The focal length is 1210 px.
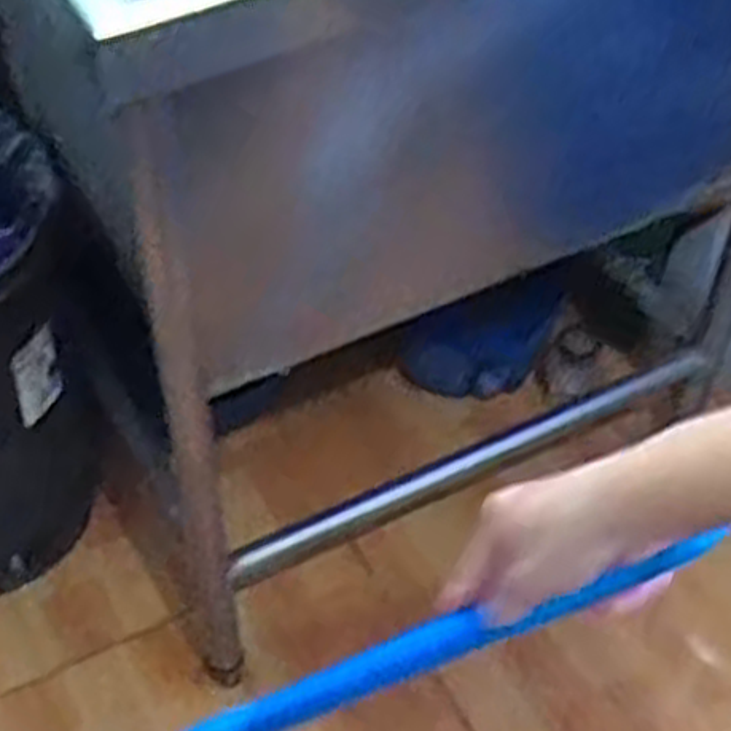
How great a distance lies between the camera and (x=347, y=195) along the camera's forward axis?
114.8 cm

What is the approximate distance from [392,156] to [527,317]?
622 mm

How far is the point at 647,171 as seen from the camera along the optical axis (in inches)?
56.24

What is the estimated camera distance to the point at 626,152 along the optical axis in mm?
1387

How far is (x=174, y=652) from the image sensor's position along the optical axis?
4.861 feet

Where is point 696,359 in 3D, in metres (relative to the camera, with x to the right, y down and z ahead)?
(0.406, -0.007, 1.504)

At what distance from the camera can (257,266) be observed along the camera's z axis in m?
1.152

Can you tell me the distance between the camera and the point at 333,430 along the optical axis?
6.070 ft

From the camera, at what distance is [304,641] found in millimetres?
1575

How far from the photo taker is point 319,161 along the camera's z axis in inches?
42.95

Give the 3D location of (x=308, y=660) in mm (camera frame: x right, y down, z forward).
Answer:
(-76, 386, 1575)

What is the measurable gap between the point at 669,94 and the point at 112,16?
0.737m

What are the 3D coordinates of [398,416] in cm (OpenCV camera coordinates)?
(5.0, 7.9, 185.4)

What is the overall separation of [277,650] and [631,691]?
17.48 inches

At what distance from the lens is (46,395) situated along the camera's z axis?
4.446ft
